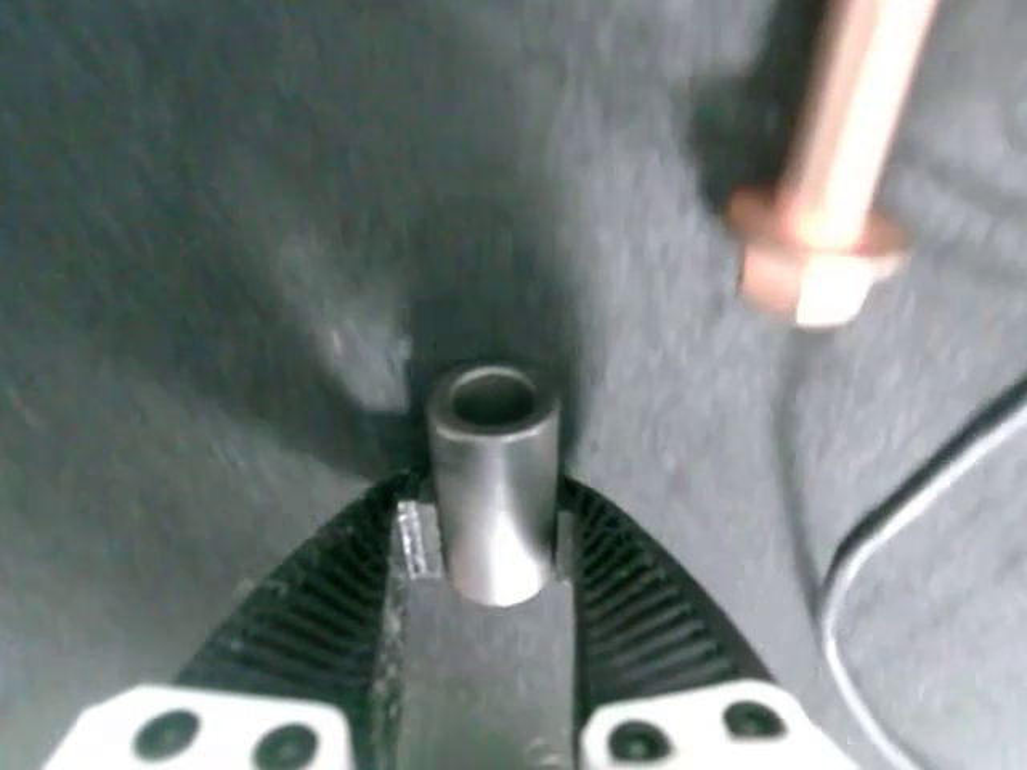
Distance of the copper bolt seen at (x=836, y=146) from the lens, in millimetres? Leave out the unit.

88

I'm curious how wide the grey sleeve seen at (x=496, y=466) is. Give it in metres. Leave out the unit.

0.019

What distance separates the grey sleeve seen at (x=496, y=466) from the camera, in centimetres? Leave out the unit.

10.4

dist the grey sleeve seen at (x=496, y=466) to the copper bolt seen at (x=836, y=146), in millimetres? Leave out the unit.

60

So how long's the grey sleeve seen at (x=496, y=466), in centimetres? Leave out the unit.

4.1

